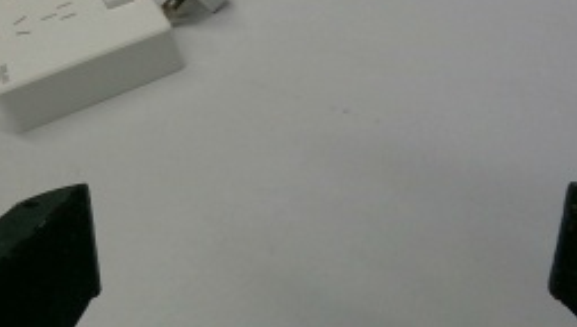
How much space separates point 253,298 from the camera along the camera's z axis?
0.162 m

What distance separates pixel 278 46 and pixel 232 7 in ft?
0.163

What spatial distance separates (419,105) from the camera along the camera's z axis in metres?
0.213

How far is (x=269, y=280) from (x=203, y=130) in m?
0.081

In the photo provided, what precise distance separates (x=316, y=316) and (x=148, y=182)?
0.294 ft

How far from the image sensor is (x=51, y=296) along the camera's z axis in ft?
0.250

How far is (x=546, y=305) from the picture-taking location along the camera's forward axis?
15.1 cm

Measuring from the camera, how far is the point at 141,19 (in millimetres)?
238

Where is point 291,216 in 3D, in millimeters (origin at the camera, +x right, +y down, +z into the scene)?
(1, 20, 182)

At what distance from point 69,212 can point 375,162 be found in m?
0.133

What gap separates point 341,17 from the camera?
0.265 m

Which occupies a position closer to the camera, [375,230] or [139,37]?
[375,230]

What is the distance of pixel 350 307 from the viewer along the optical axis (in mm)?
156

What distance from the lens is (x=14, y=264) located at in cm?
6.8

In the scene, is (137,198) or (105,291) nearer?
(105,291)

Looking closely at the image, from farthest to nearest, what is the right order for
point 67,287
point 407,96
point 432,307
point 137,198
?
point 407,96, point 137,198, point 432,307, point 67,287

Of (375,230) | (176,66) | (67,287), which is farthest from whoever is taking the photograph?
(176,66)

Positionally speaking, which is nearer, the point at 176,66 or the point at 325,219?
the point at 325,219

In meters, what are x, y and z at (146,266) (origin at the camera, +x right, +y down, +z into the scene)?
(-0.050, 0.037, 0.174)

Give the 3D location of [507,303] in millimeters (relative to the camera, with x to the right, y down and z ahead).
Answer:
(67, 43, 152)

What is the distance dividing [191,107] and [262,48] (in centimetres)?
5.2

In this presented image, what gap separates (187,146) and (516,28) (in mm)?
168

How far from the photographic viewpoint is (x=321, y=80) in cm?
23.2
